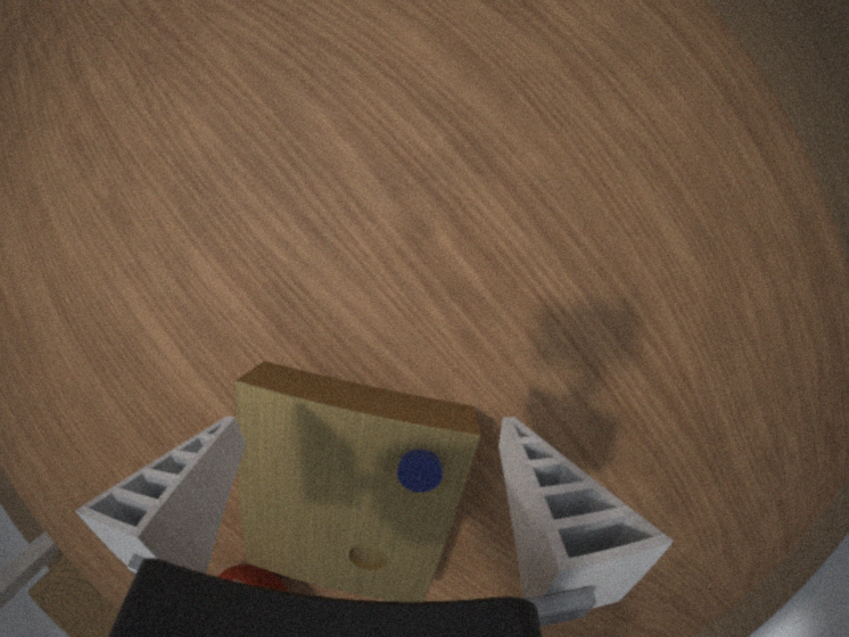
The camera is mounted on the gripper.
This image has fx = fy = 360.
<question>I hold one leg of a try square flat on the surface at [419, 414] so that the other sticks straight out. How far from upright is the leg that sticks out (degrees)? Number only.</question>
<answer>90</answer>
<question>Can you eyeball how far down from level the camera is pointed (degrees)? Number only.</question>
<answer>80</answer>
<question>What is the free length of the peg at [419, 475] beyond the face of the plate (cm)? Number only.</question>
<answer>0.7</answer>
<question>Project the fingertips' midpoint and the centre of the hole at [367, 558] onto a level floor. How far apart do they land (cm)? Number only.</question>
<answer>11.7</answer>
